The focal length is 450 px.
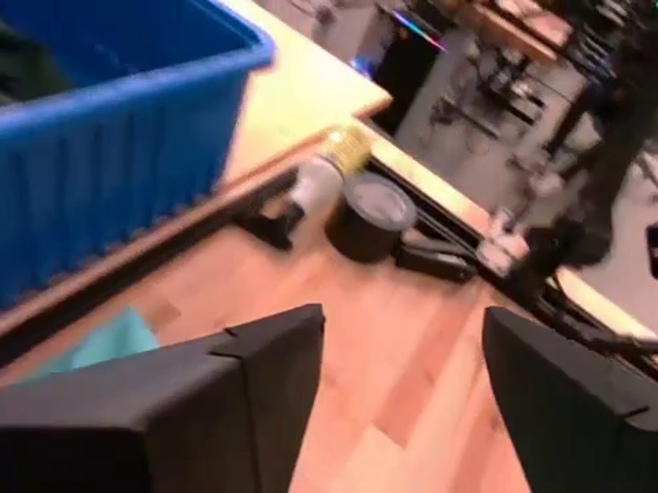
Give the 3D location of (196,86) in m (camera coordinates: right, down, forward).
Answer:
(-0.117, -0.143, 0.406)

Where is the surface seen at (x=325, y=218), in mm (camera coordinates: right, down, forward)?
(-3, -39, 614)

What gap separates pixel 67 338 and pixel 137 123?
197mm

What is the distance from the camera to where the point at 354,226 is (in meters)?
0.573

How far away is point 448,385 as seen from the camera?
0.516m

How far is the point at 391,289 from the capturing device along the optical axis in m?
0.586

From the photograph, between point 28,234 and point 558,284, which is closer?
point 28,234

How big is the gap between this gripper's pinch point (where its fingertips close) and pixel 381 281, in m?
0.485

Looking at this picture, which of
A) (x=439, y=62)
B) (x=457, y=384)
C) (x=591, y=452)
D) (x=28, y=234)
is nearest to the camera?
(x=591, y=452)

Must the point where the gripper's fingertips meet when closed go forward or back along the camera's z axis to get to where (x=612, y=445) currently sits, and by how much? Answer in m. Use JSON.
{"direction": "back", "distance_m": 0.052}

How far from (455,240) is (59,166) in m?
0.525

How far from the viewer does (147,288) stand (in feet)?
1.516

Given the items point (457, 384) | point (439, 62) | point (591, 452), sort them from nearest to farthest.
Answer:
1. point (591, 452)
2. point (457, 384)
3. point (439, 62)

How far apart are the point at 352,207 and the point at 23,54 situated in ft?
1.416

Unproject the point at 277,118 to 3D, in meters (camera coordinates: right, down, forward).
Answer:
(-0.085, -0.216, 0.757)

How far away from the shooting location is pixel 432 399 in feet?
1.622

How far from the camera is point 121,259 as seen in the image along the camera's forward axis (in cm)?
47.0

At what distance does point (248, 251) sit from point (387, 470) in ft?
0.938

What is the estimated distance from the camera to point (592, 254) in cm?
57.6

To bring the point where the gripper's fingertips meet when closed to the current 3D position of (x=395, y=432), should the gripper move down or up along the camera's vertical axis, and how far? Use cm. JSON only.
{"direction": "down", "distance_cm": 17.2}

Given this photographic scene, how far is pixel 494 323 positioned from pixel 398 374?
430mm

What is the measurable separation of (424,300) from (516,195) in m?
2.195

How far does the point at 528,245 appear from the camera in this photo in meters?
0.679

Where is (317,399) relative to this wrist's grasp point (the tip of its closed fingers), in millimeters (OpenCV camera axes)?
(-29, 134, 339)

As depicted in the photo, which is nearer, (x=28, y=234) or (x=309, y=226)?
(x=28, y=234)

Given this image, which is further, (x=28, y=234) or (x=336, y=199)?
(x=336, y=199)

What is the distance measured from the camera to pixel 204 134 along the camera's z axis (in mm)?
485
